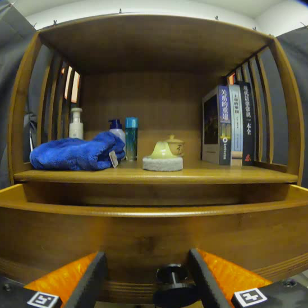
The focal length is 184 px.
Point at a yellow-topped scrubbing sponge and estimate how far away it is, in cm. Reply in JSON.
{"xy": [162, 159], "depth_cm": 32.4}
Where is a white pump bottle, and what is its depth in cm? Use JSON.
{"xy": [76, 123], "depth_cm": 50.5}
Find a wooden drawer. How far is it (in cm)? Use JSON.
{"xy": [150, 235], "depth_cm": 14.1}
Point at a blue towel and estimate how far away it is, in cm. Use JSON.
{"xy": [77, 154], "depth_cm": 30.6}
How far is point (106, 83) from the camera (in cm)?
57.4
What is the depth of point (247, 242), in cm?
14.6
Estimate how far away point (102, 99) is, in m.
0.588
